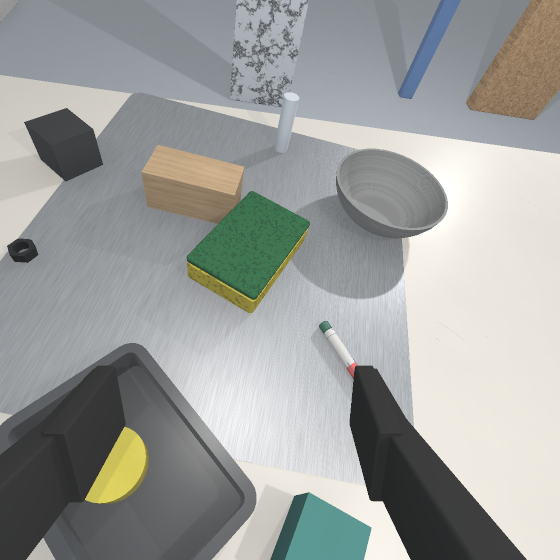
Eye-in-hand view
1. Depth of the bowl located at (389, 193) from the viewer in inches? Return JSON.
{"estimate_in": 18.0}
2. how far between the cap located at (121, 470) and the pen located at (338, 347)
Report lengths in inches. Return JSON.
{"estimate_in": 7.5}
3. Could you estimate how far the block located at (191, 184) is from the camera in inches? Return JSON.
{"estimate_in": 13.6}
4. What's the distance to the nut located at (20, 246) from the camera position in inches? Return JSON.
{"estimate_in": 12.7}
